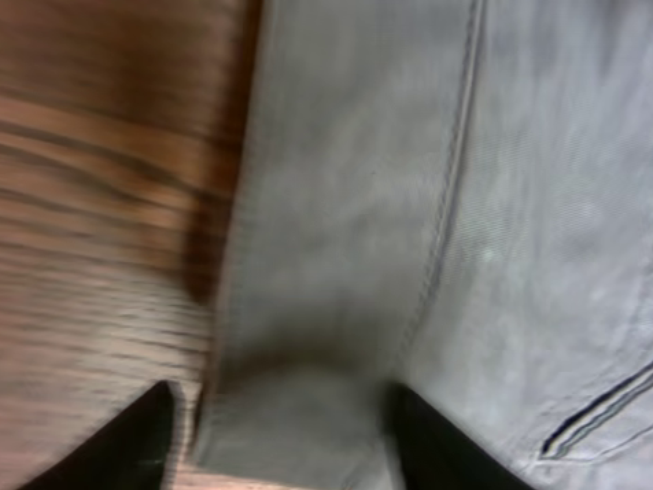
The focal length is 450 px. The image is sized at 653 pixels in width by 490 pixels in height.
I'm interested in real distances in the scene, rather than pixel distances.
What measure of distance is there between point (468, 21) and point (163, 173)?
7.7cm

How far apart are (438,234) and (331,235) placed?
0.095ft

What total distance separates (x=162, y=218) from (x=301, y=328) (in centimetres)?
4.7

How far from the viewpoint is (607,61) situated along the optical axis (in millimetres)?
113

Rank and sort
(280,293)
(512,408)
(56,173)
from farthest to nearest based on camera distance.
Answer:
(512,408) → (280,293) → (56,173)

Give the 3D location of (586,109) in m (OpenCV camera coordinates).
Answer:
(0.065, -0.034, 0.117)

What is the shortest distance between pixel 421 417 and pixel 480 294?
2.42 inches

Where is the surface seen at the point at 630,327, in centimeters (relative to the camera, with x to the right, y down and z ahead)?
(9.5, 2.6, 14.7)

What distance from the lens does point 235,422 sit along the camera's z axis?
129mm

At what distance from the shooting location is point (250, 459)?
0.444 ft

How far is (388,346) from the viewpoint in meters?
0.13

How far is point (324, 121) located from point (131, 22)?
0.05 metres

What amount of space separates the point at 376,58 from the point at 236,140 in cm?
3.6

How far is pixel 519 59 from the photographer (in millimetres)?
109

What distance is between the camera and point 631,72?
0.379ft

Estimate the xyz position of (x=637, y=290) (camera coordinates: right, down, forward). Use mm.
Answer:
(93, 14, 142)

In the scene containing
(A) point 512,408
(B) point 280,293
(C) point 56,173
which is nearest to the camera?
(C) point 56,173

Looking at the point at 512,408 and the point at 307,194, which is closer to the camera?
the point at 307,194

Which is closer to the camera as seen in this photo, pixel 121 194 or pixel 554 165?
pixel 121 194

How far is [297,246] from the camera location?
0.11 m

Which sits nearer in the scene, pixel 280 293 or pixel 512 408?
pixel 280 293

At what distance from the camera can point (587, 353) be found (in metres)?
0.15

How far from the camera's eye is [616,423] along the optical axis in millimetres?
164
